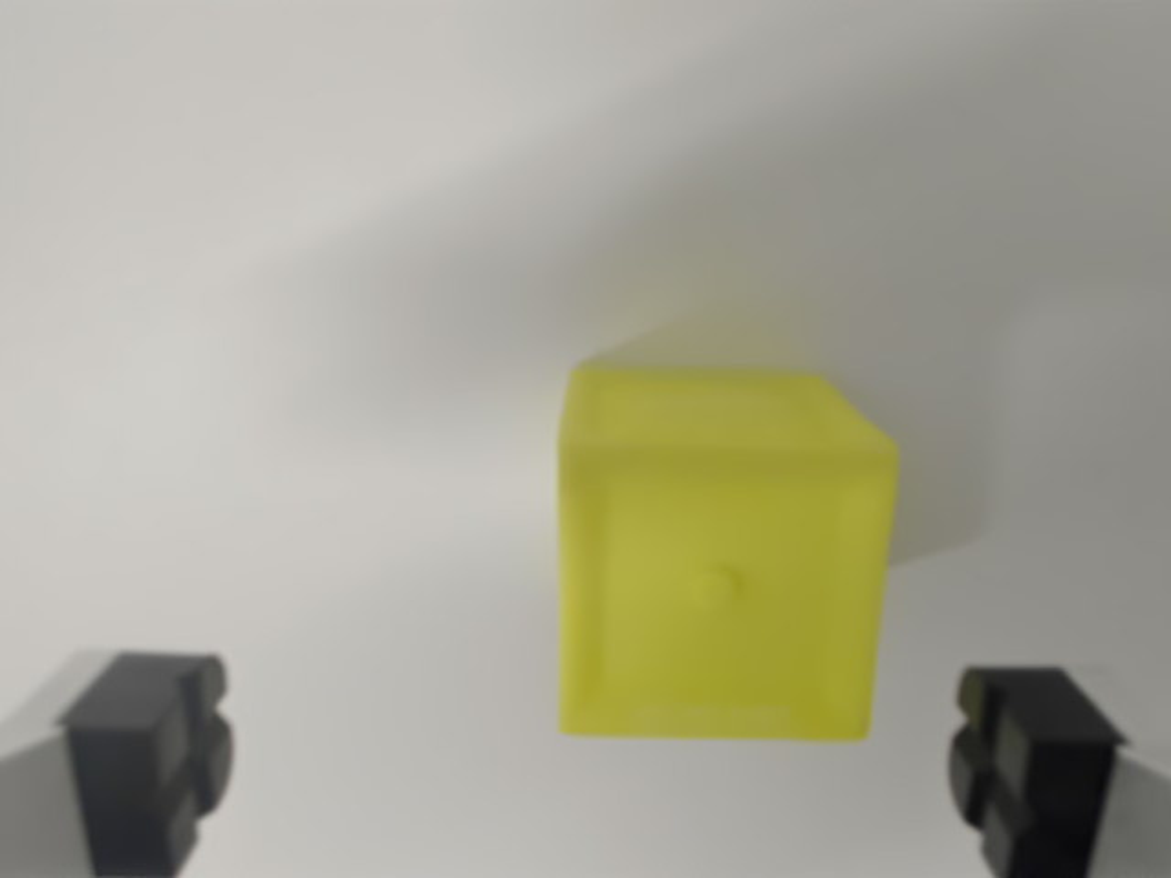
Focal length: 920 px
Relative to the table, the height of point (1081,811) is eleven centimetres.
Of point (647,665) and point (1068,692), point (1068,692) is higher.
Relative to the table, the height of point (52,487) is zero centimetres.
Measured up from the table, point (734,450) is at five centimetres.
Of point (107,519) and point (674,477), point (674,477) is higher.
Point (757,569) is five centimetres above the table.
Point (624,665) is five centimetres above the table.
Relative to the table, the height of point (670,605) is five centimetres.
